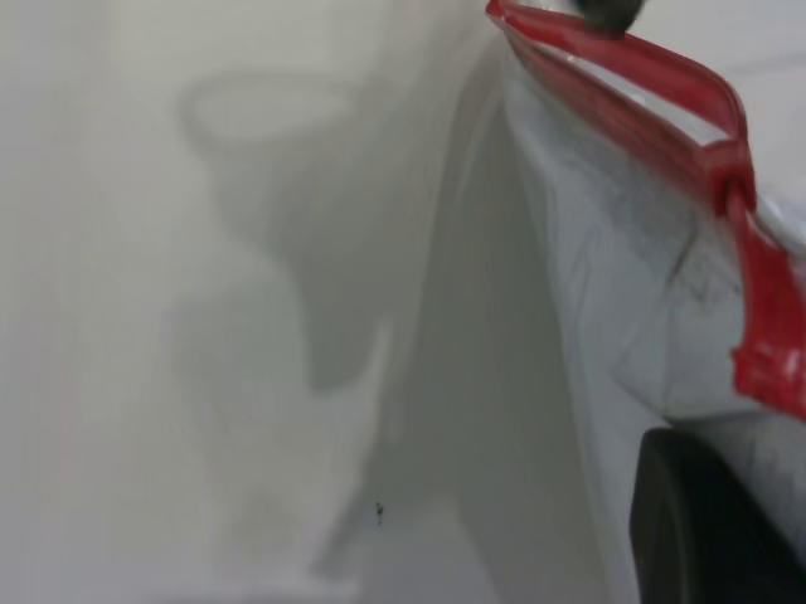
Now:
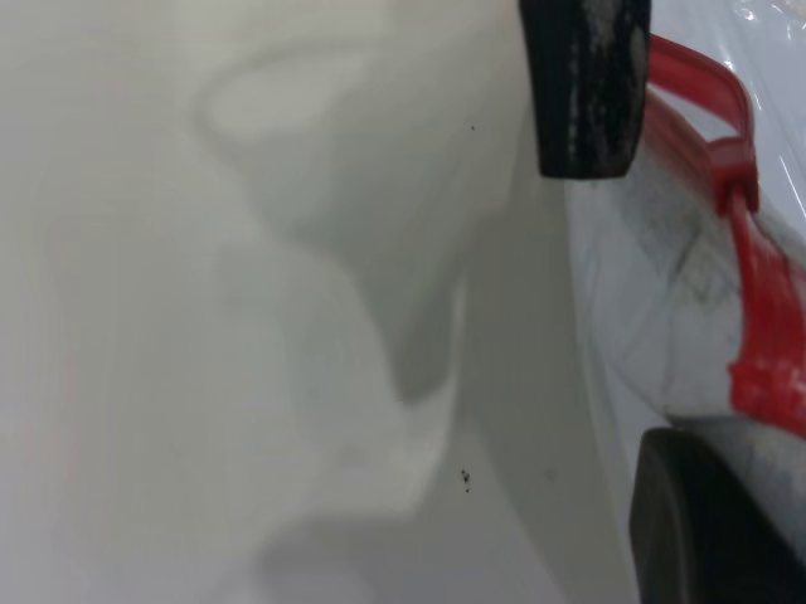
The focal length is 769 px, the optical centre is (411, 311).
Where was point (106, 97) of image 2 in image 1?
[86, 98]
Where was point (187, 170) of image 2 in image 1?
[153, 178]
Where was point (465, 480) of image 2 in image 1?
[379, 512]
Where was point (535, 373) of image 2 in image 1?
[458, 418]
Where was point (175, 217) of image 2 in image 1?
[134, 220]
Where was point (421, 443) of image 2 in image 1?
[341, 470]
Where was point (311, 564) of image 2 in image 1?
[215, 575]
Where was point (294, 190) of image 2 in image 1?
[254, 214]
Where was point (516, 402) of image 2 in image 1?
[437, 443]
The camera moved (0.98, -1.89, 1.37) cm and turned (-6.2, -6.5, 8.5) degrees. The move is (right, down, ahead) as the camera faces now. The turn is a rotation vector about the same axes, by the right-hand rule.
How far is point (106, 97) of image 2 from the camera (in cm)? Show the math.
In image 1: (86, 98)
Lens distortion: small
Without the rotation = (86, 98) rotated by (6.2, 6.5, -8.5) degrees = (142, 61)
Disparity in x = 142 − 106 = 36 px
Pixels from centre = 142 − 411 = -269 px
Depth = (focal length × move right − pixels from centre × move ahead) ÷ disparity = (769 × 0.98 − (-269) × 1.37) ÷ 36 = (753.62 − (-368.53)) ÷ 36 = 1122.15 ÷ 36 = 31.2 cm
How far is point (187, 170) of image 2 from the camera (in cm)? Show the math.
In image 1: (153, 178)
Lens distortion: small
Without the rotation = (153, 178) rotated by (6.2, 6.5, -8.5) degrees = (220, 130)
Disparity in y = 130 − 170 = -40 px
Pixels from centre = 130 − 311 = -181 px
Depth = (focal length × move down − pixels from centre × move ahead) ÷ disparity = (769 × (-1.89) − (-181) × 1.37) ÷ (-40) = (-1453.41 − (-247.97)) ÷ (-40) = -1205.44 ÷ (-40) = 30.1 cm
